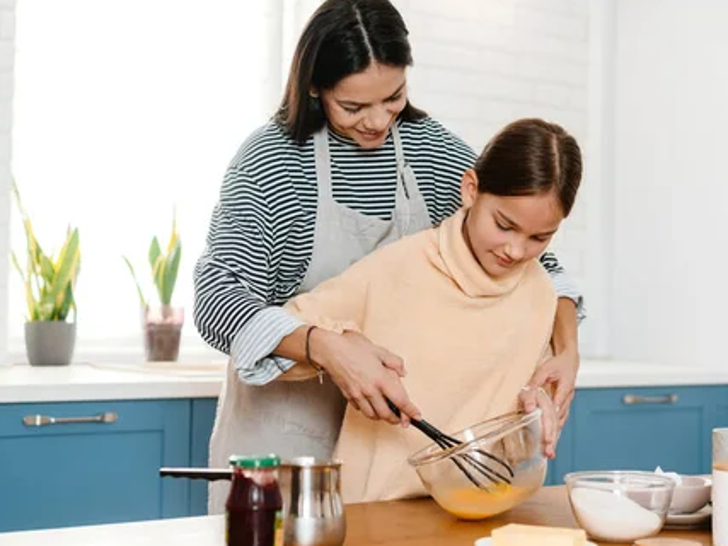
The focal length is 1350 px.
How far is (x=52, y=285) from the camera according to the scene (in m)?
4.09

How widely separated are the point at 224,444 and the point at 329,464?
3.26 ft

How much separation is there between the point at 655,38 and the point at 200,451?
2.52 meters

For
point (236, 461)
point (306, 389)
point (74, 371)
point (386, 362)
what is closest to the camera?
point (236, 461)

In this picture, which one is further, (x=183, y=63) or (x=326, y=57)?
(x=183, y=63)

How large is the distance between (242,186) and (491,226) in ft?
1.80

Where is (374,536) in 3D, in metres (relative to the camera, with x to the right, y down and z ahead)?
(0.02, 0.39, 1.99)

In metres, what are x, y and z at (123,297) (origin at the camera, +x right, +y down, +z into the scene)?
(-0.81, 0.08, 4.55)

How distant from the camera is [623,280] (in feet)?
17.1

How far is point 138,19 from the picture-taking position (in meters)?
4.63

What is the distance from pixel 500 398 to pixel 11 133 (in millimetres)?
2135

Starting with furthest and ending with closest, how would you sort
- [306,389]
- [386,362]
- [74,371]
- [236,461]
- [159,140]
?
[159,140] > [74,371] > [306,389] > [386,362] > [236,461]

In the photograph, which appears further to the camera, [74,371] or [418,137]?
[74,371]

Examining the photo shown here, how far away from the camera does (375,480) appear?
243 cm

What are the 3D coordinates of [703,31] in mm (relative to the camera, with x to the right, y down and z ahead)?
(1237, -879, 4883)

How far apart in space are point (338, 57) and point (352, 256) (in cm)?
43

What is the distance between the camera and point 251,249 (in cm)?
267

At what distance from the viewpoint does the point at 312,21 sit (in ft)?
8.66

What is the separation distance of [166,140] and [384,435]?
2.43 m

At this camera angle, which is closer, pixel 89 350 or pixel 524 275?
pixel 524 275

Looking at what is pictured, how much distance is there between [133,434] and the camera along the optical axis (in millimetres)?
3539

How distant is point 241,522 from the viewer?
1.72 metres

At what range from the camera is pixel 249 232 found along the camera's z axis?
2.67m
